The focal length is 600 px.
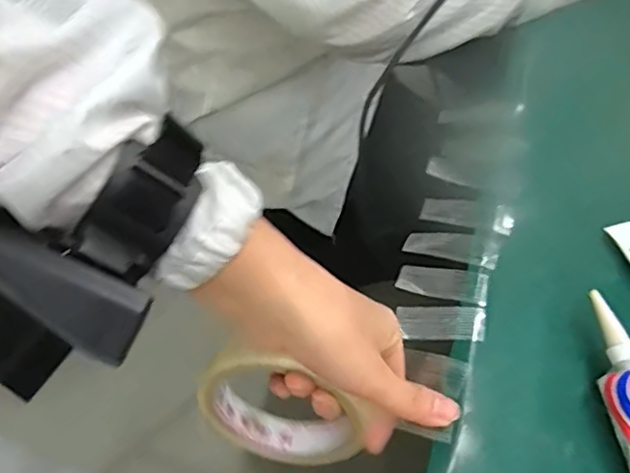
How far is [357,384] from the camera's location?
0.28 m

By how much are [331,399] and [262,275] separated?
0.09 m

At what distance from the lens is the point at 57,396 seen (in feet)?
3.29

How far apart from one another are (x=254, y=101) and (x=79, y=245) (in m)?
0.48

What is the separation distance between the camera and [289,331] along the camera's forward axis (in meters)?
0.27

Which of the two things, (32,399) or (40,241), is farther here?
(32,399)

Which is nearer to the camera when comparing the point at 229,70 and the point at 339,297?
the point at 339,297

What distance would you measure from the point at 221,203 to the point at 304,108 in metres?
0.47

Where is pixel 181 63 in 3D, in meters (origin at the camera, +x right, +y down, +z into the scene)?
(-0.151, -0.193, 0.662)

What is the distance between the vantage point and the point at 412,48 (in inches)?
18.69

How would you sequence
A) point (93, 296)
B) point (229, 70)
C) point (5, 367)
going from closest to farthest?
1. point (93, 296)
2. point (229, 70)
3. point (5, 367)

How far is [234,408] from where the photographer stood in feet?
1.16

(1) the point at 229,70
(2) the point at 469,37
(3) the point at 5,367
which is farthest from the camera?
(3) the point at 5,367

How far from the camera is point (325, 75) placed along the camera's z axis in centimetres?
67.5

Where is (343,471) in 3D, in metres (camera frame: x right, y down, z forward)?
(0.044, 0.380, 0.959)

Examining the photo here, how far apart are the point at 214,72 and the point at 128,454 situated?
0.65m

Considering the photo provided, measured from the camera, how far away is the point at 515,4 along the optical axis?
451 millimetres

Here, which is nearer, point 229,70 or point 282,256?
point 282,256

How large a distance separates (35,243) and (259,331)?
0.350 feet

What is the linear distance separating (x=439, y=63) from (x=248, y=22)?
0.23m

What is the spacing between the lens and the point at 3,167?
21.2cm

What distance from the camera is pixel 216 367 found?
311mm

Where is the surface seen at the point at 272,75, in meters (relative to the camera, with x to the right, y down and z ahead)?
(-0.050, -0.181, 0.677)
